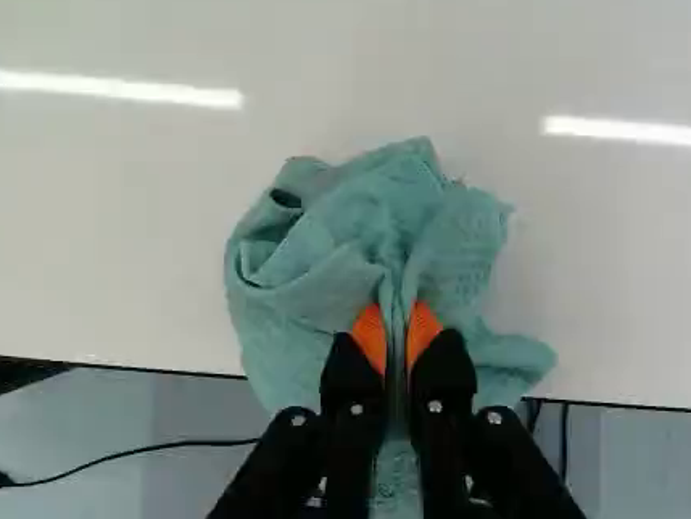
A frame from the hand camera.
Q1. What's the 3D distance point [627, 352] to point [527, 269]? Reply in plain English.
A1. It's about 2.9 inches.

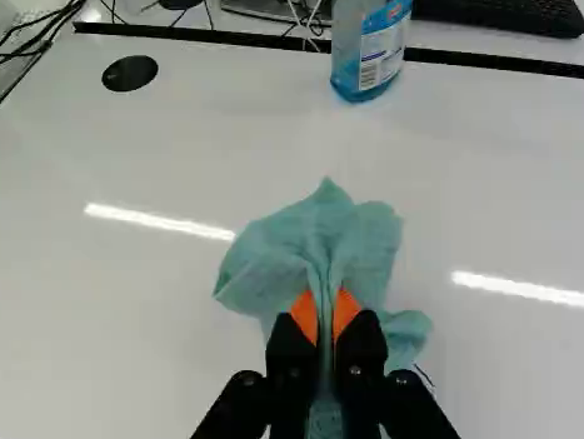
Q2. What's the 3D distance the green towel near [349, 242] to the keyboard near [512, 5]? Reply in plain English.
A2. It's about 22.2 inches.

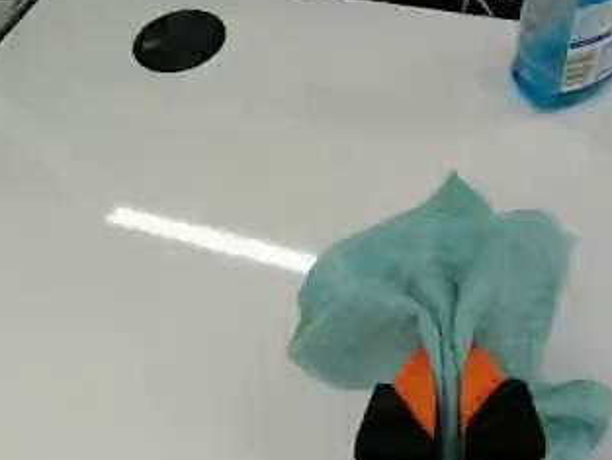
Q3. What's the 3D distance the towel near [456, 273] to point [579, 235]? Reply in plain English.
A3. It's about 7.4 inches.

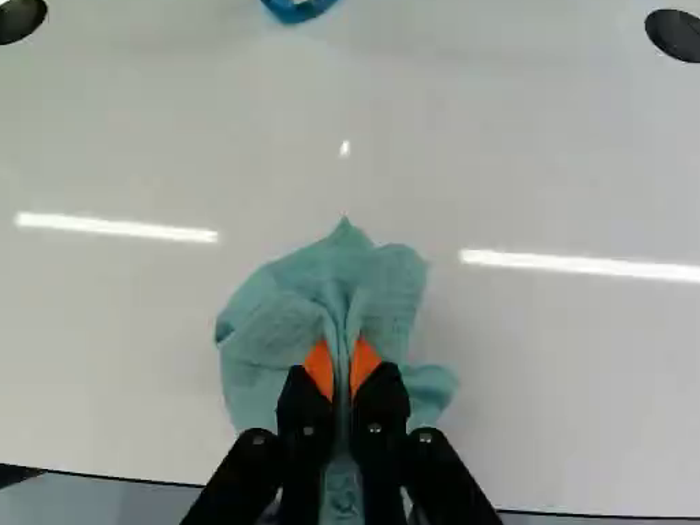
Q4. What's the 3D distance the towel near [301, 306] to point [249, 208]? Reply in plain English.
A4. It's about 6.3 inches.

